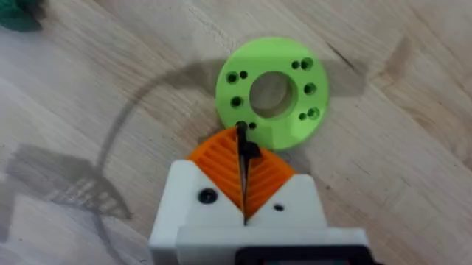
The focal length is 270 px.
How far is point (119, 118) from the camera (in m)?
0.219
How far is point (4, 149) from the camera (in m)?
0.217
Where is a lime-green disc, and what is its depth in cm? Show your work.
Position in the image: (269, 54)
Edge pixels: (224, 66), (323, 116)
Apparent size = √((323 − 224)² + (116 − 66)²) = 111 px
Actual size ≈ 8.6 cm
Depth = focal length × actual size / apparent size = 270 × 8.6 / 111 = 20.9 cm
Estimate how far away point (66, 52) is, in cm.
20.8
